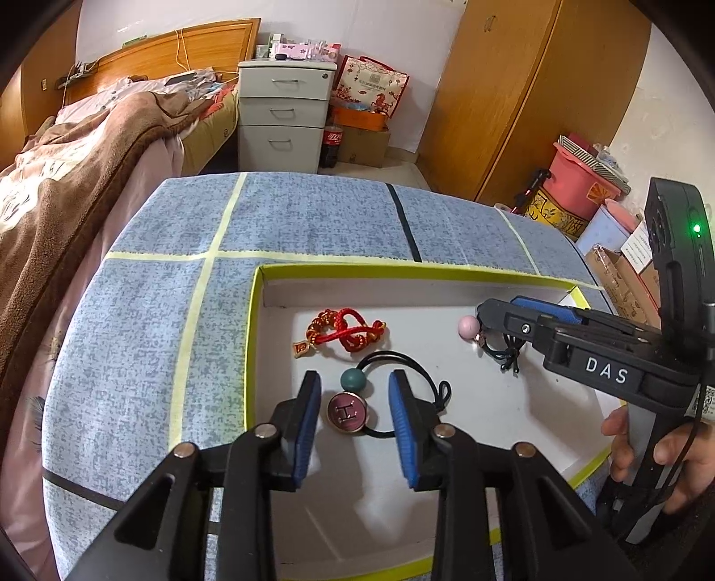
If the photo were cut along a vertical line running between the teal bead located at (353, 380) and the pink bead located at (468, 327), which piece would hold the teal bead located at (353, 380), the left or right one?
Left

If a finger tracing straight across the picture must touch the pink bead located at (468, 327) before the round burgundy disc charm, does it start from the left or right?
Right

